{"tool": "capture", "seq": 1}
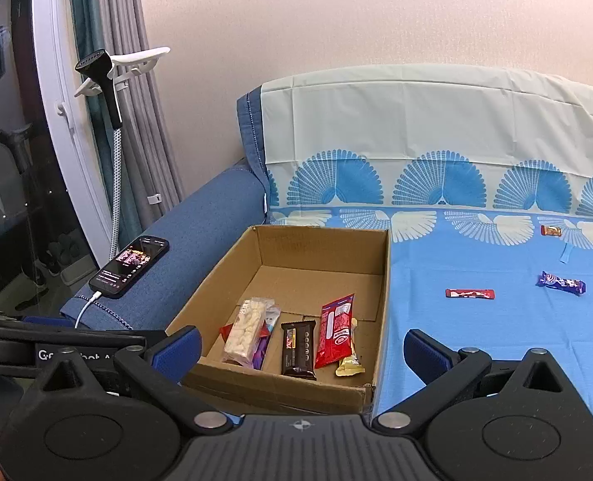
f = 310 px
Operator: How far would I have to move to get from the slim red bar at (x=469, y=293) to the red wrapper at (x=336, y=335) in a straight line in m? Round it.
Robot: 0.30 meters or so.
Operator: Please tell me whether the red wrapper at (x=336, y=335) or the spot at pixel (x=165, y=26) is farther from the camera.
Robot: It would be the spot at pixel (x=165, y=26).
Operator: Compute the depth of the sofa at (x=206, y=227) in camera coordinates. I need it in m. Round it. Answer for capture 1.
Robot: Maybe 0.64 meters.
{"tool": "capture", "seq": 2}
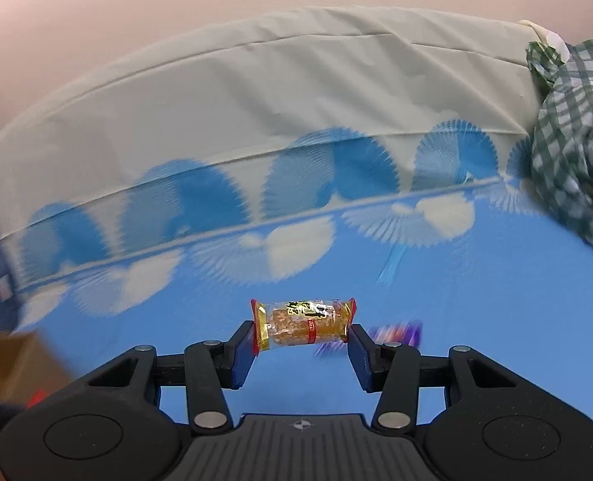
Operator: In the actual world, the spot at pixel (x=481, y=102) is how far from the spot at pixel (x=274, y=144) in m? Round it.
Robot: It's about 0.47 meters.
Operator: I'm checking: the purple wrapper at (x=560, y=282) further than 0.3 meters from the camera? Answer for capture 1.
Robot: Yes
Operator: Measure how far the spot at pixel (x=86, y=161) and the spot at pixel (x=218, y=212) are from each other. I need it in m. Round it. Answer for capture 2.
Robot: 0.30 meters or so.
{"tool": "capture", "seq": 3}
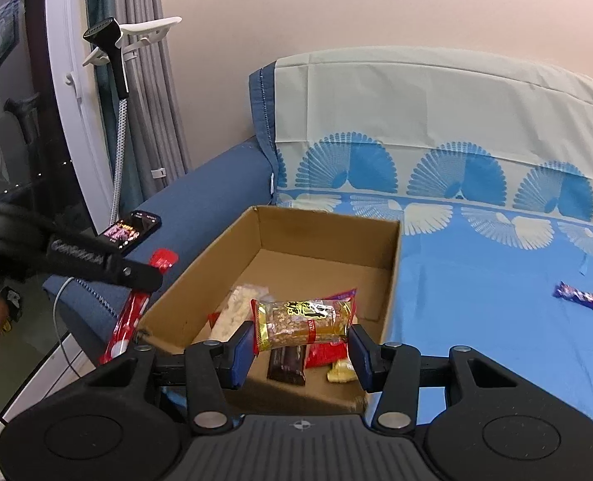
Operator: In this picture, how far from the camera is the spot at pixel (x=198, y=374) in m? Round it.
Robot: 0.07 meters.
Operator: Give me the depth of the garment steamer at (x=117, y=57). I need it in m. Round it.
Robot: The depth is 0.66 meters.
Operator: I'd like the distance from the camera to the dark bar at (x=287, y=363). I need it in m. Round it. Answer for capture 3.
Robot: 0.38 meters, roughly.
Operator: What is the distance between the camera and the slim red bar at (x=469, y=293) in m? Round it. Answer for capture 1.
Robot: About 0.54 meters from the camera.
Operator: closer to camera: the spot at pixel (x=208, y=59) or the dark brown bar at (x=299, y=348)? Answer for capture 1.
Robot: The dark brown bar at (x=299, y=348) is closest.
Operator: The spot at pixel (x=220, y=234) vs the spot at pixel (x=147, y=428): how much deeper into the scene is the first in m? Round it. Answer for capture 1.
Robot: Depth difference is 0.61 meters.
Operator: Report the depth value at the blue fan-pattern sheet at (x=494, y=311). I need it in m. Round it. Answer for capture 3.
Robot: Around 0.46 meters.
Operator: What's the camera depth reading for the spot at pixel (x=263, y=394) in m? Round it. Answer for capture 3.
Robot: Around 0.28 meters.
